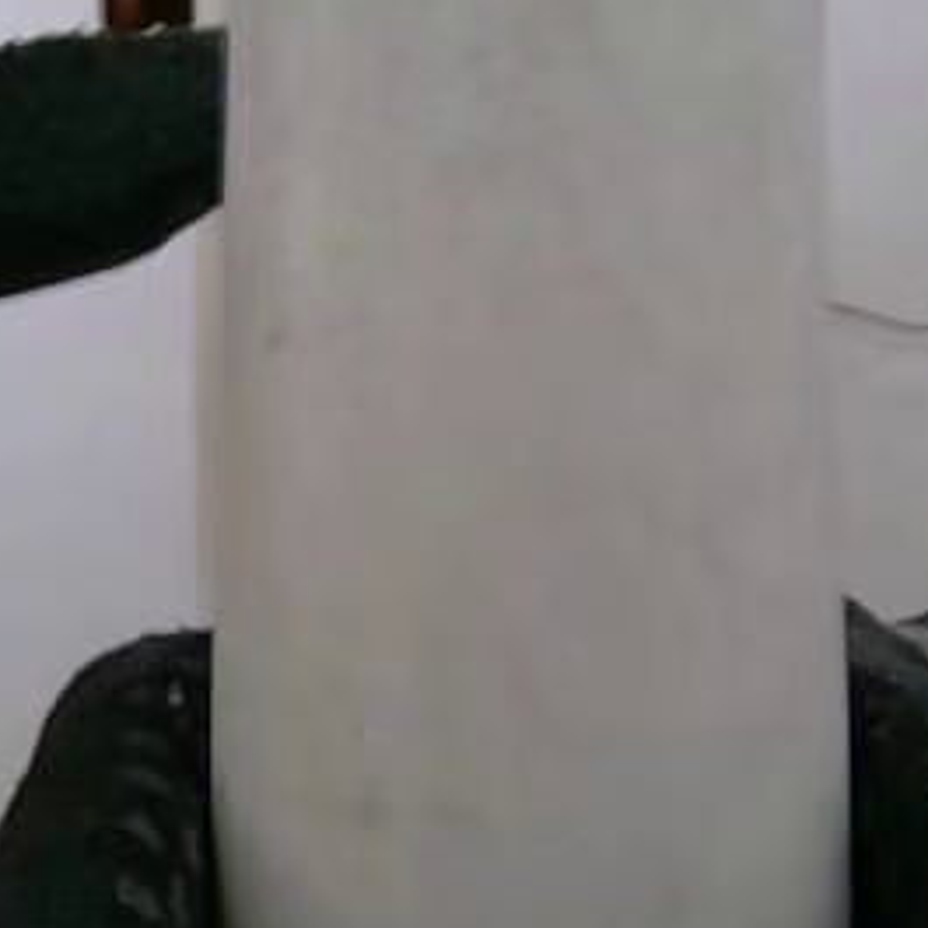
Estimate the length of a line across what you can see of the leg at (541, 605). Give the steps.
Actual size ≈ 3.1 cm
Opposite edges: (214, 613), (837, 598)
Size in pixels = √((837 - 214)² + (613 - 598)²) = 623 px
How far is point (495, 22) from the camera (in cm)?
6.4
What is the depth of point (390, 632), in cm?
6.5
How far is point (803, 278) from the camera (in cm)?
6.7
